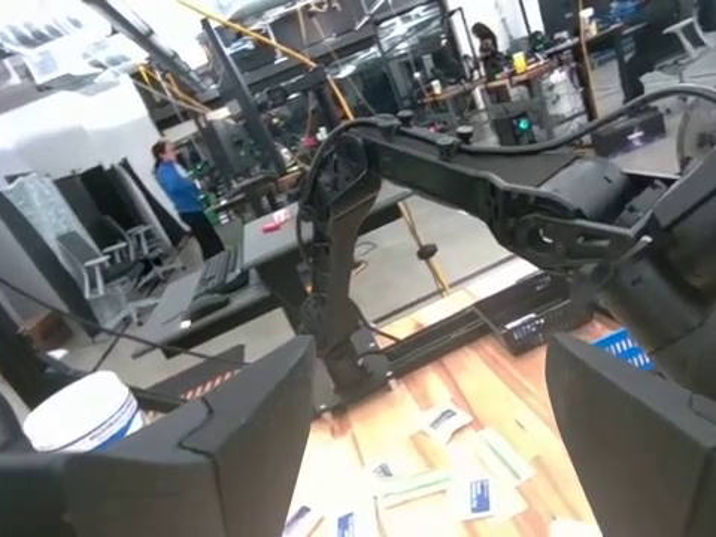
What's the camera depth reading for pixel (487, 251)? Use feet. Number only.
10.6
the depth at pixel (704, 243)? Use feet. Number only.
0.7
What is the distance between the camera and pixel (167, 225)? Use feet. Number only.
17.8
Is it pixel (492, 99) or pixel (372, 285) that's closer to the camera?
pixel (372, 285)
camera to pixel (18, 99) distance pls
Use feet. Number only.
16.0
